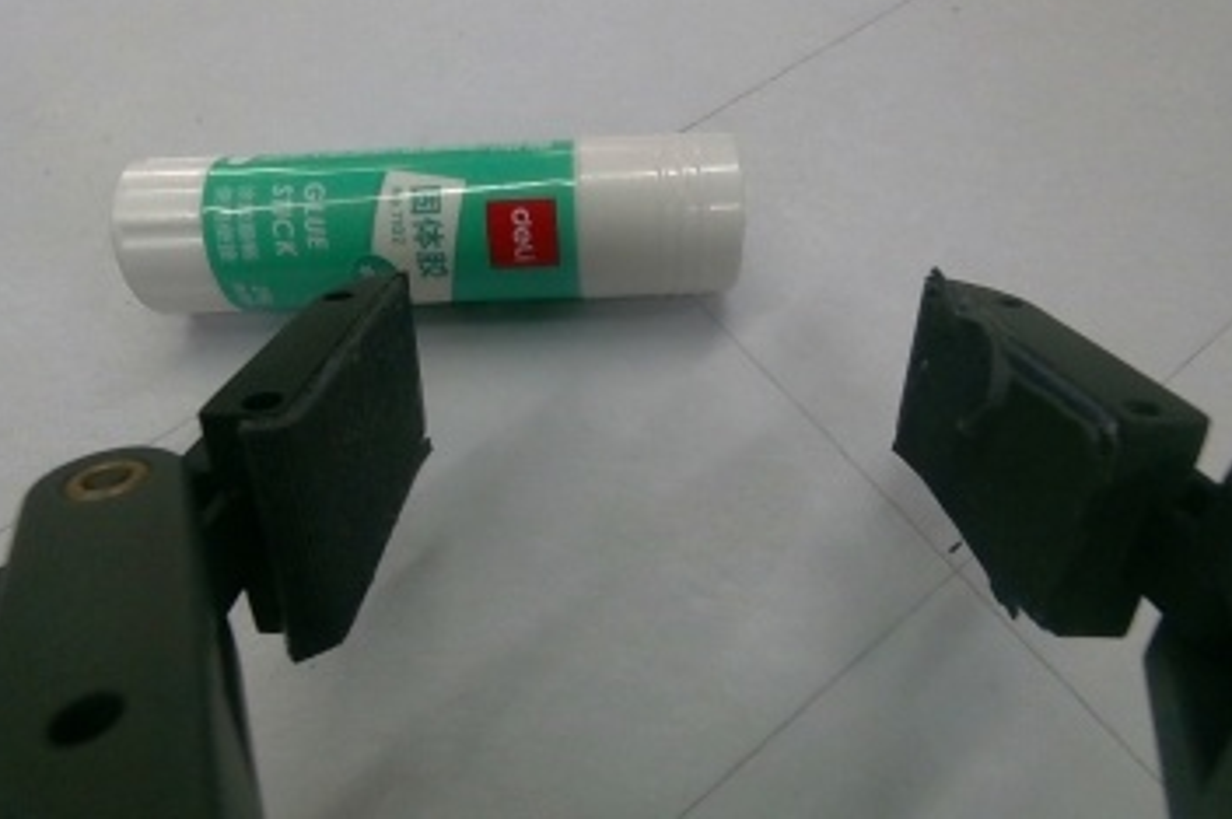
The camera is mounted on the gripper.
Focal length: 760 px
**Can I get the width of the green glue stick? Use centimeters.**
2.3

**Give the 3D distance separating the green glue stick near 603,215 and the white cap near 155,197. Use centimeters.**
7.0

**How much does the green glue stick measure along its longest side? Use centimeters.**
9.9

